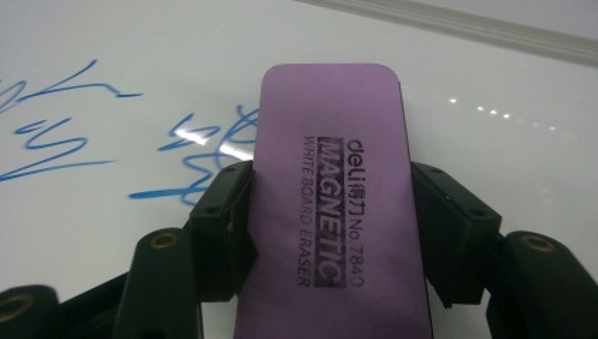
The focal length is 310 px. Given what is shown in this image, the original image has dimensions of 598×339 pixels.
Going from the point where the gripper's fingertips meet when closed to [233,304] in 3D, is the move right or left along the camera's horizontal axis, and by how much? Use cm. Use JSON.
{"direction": "left", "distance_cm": 3.0}

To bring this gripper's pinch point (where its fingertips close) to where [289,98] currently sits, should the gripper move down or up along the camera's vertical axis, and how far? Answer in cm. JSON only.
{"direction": "up", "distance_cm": 2.8}

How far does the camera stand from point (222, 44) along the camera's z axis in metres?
0.158

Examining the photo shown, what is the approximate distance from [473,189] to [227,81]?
0.119m

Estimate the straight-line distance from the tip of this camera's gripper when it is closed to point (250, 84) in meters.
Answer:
0.067

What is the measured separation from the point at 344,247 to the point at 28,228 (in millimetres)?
127

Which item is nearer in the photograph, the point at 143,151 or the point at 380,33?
the point at 143,151

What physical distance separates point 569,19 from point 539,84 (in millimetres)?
66

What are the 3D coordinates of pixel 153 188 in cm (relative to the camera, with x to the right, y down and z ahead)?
(-6.0, 0.8, 12.6)

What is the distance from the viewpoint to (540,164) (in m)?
0.125

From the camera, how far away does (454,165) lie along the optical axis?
126mm

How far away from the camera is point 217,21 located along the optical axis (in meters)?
0.165

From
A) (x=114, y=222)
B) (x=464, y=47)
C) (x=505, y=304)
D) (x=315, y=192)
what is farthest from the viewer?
(x=464, y=47)

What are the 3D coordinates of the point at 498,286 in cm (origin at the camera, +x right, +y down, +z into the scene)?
(4.2, 2.5, 6.4)

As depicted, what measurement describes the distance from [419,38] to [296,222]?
0.412ft

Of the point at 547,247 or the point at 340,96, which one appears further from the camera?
the point at 340,96

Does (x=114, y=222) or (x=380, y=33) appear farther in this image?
(x=380, y=33)

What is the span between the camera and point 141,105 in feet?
0.473

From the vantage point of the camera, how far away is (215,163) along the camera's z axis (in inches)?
5.12

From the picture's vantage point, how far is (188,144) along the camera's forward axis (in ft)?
0.441

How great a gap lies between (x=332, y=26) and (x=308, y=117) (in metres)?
0.093

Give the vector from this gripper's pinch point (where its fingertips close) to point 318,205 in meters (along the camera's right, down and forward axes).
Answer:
(-0.004, 0.003, -0.030)

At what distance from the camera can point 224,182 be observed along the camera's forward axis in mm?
81

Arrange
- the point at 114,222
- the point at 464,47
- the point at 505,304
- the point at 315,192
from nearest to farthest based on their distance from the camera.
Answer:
the point at 505,304, the point at 315,192, the point at 114,222, the point at 464,47

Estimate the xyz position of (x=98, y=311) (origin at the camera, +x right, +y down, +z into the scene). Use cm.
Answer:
(-3.9, 2.8, 5.9)

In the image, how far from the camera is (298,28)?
0.528 ft

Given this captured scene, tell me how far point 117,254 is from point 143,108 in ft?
0.221
